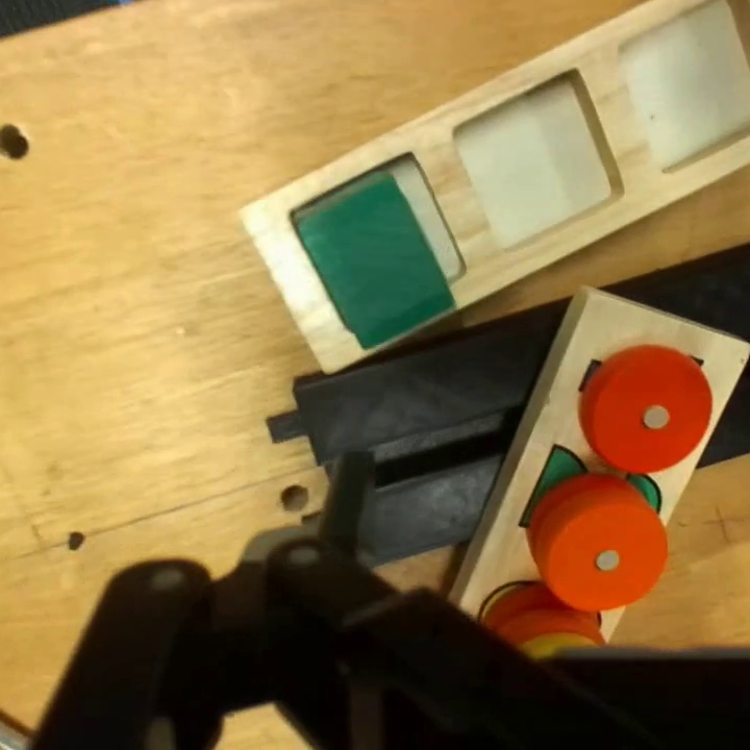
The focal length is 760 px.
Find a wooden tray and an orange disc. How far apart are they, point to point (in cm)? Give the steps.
Wooden tray: at (622, 121), depth ~ 21.9 cm
Orange disc: at (599, 543), depth ~ 21.2 cm
Difference in the image plane ~ 12.0 cm
Depth difference = 21.9 - 21.2 = 0.7 cm
Total distance = sqrt(difference in the image plane**2 + depth difference**2) = sqrt(12.0**2 + 0.7**2) = 12.0 cm
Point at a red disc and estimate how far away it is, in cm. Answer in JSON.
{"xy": [640, 400], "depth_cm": 20.9}
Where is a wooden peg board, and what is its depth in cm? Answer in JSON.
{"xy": [622, 324], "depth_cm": 21.4}
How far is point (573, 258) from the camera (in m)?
0.239
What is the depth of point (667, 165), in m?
0.232
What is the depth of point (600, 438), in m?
0.211
